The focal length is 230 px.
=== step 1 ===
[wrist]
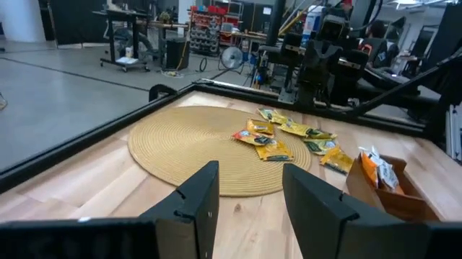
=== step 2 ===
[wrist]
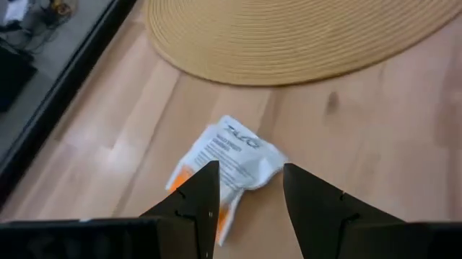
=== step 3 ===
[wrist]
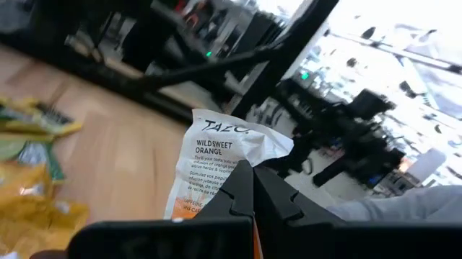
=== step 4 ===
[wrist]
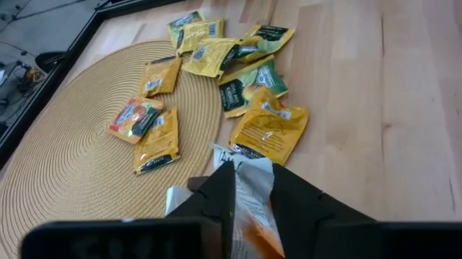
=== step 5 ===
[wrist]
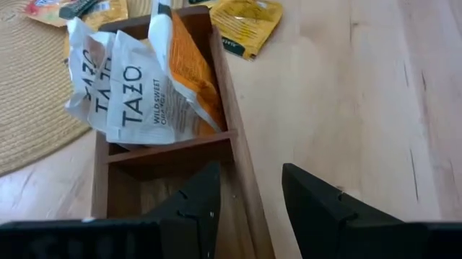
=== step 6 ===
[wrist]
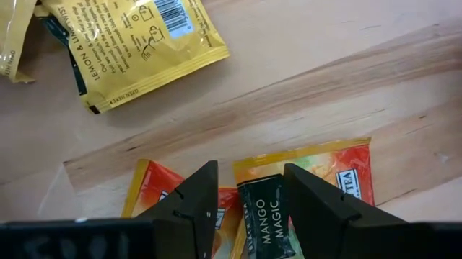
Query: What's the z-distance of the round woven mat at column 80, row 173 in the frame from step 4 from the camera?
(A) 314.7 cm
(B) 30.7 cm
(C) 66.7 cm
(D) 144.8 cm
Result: (B)
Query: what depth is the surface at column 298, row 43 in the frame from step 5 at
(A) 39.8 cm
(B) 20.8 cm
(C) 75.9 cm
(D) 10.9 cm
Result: (B)
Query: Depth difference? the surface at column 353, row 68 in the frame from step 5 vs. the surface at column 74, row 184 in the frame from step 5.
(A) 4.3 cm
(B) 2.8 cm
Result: (B)
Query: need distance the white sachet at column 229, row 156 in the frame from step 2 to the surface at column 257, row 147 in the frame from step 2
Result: 2.1 cm
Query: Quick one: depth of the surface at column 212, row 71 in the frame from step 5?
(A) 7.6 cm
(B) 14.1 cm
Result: (B)
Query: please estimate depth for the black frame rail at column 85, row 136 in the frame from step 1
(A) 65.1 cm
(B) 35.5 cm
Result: (B)
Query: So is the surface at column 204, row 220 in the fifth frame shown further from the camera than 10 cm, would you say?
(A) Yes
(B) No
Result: (B)
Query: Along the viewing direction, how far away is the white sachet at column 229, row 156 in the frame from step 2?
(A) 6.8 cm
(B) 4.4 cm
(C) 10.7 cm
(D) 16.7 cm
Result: (D)
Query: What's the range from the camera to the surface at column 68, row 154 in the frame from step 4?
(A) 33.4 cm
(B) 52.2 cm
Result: (A)
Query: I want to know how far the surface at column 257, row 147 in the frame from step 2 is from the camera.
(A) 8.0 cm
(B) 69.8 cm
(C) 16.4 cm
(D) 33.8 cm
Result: (C)
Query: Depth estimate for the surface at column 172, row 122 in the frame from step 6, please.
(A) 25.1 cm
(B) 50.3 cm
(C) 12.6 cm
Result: (C)
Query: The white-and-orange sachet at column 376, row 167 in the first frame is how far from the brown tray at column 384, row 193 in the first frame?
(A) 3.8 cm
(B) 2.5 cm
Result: (A)
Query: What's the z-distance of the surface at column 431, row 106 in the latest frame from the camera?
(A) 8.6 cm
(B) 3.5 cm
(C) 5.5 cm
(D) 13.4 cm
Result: (D)
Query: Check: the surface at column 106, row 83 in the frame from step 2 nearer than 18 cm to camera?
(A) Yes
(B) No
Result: (B)
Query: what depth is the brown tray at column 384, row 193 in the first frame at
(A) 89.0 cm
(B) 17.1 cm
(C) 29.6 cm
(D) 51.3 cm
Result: (C)
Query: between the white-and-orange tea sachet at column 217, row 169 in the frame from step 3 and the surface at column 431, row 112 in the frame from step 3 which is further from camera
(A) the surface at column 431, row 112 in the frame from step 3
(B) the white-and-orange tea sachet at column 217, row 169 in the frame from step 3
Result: (A)
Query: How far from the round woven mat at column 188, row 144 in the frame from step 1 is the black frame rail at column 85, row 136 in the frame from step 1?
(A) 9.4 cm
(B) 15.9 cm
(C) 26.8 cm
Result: (B)
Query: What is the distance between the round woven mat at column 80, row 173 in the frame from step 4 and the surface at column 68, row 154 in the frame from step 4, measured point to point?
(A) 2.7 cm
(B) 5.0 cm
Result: (B)
